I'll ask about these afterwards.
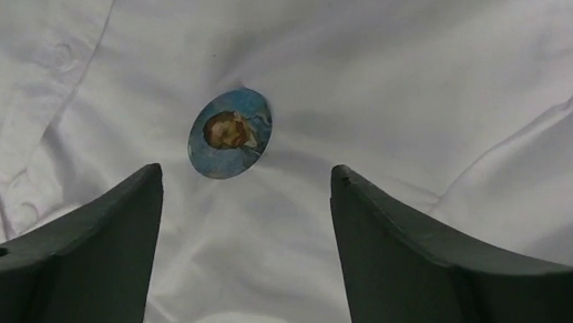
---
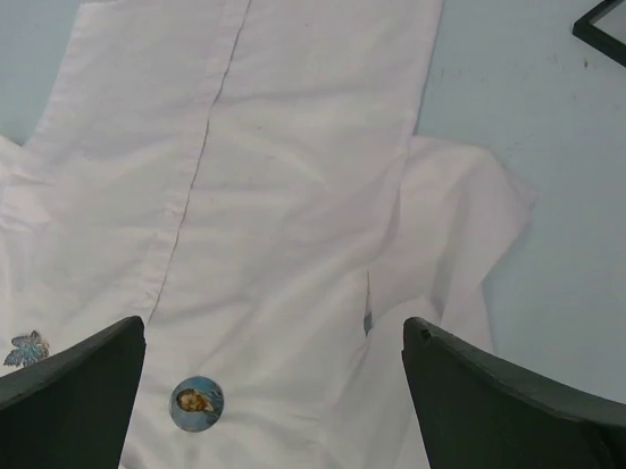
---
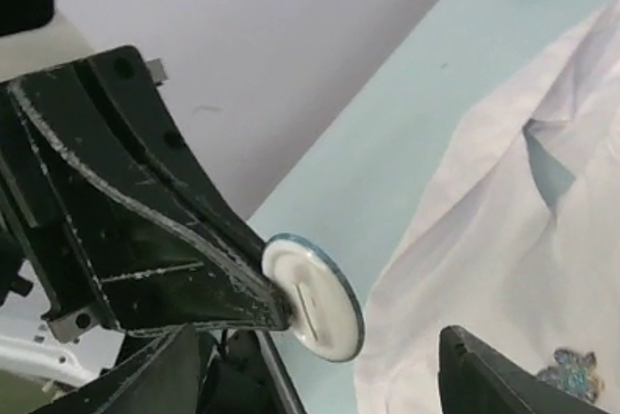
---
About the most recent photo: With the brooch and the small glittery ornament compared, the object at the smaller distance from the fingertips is the brooch.
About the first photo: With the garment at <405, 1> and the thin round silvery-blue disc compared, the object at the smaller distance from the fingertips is the thin round silvery-blue disc.
